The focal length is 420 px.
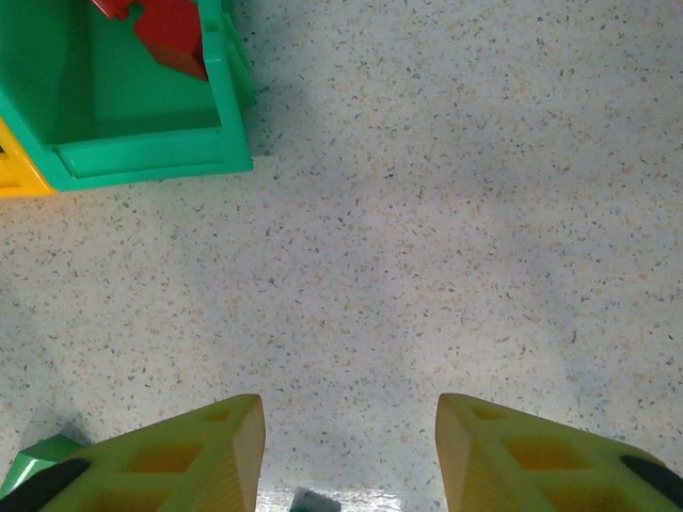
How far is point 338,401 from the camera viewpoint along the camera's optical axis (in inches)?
10.24

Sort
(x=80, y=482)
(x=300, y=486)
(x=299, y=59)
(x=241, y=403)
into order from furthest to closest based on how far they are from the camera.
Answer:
(x=299, y=59), (x=300, y=486), (x=241, y=403), (x=80, y=482)

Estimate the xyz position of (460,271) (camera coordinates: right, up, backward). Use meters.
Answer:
(0.074, -0.007, -0.264)

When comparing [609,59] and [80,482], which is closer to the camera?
[80,482]

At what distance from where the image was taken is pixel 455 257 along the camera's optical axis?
26.4cm

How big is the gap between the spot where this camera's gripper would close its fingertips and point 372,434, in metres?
0.18

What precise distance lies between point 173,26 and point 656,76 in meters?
0.31

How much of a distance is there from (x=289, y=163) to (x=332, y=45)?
86 millimetres

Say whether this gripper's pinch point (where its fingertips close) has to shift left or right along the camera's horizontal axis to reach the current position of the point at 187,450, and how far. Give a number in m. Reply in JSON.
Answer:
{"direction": "left", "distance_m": 0.028}

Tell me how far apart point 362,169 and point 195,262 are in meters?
0.12

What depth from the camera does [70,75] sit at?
25.7cm

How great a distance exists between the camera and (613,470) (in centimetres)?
5.9

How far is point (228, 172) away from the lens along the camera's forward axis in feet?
0.81

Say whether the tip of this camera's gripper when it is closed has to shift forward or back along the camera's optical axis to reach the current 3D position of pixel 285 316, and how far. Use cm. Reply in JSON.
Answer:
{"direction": "forward", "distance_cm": 17.3}

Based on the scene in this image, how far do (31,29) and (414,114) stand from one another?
22.5 cm

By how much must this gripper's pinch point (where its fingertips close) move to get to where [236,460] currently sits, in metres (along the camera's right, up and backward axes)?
(-0.020, 0.000, 0.021)

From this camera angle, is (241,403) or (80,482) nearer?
(80,482)

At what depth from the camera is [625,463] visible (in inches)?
2.39

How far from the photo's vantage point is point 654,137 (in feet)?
0.87

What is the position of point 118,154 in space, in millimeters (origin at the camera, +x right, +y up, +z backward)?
(-128, 61, -236)

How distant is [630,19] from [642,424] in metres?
0.26

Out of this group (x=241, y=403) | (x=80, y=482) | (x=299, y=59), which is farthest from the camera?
(x=299, y=59)

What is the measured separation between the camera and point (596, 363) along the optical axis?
0.26m

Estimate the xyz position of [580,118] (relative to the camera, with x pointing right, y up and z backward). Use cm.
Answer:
(15.3, 9.2, -26.8)

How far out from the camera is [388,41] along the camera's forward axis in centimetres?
27.8

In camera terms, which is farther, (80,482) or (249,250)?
(249,250)

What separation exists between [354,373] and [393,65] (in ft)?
0.67
